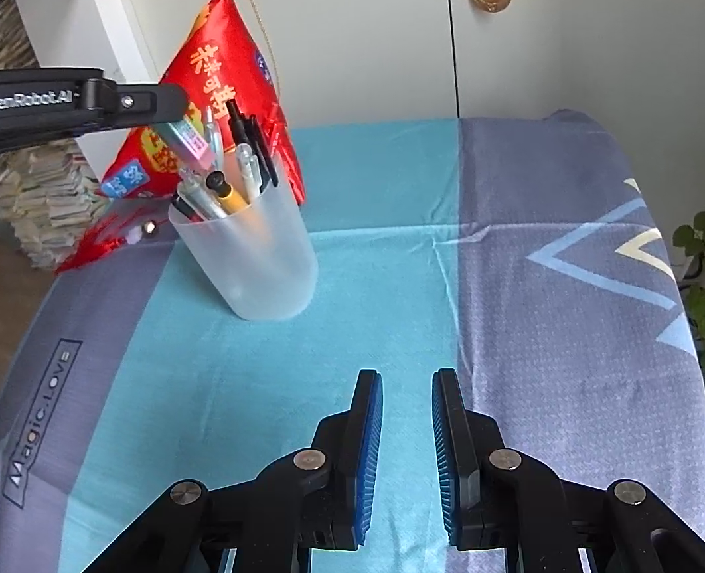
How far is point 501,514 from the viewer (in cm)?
6.7

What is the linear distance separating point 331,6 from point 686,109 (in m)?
0.58

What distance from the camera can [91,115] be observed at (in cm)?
10.7

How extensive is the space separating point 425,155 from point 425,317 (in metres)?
0.18

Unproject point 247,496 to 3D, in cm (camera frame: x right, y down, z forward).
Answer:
(-2.3, 4.3, 7.4)

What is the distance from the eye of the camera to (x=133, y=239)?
1.244 feet

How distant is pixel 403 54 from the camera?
53.0 cm

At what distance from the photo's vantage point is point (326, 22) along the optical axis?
1.672 feet

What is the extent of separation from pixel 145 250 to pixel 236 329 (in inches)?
6.36

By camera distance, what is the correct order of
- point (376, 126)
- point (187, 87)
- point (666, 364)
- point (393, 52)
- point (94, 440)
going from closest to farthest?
point (666, 364), point (94, 440), point (187, 87), point (376, 126), point (393, 52)

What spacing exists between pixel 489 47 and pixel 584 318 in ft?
1.49

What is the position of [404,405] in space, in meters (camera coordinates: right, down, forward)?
(0.027, 0.065, 0.216)

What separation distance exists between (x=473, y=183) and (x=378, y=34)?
1.141 ft

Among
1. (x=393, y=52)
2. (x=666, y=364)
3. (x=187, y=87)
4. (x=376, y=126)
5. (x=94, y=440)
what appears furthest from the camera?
(x=393, y=52)

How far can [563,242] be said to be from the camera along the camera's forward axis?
10.10 inches

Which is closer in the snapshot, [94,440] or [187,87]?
[94,440]

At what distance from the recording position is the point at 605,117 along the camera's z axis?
0.52m

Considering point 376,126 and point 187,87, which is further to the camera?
point 376,126

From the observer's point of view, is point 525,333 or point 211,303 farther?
point 211,303

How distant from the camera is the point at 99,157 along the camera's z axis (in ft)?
2.37

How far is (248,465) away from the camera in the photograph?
21.1 centimetres

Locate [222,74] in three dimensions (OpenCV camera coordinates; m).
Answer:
(-0.112, -0.171, 0.292)

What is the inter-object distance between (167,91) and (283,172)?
88mm
